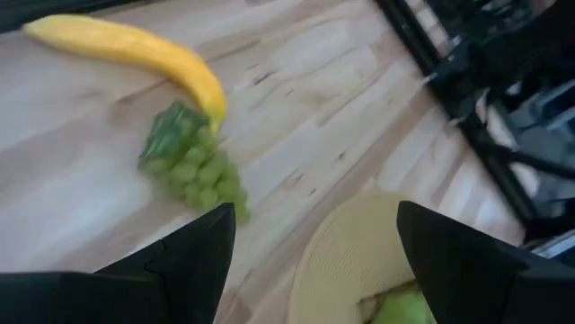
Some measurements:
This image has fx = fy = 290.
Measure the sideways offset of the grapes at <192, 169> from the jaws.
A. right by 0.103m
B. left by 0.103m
B. left by 0.103m
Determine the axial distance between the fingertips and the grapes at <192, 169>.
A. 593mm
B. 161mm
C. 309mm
B. 161mm
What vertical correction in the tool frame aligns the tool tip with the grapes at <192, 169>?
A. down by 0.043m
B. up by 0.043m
A. down by 0.043m
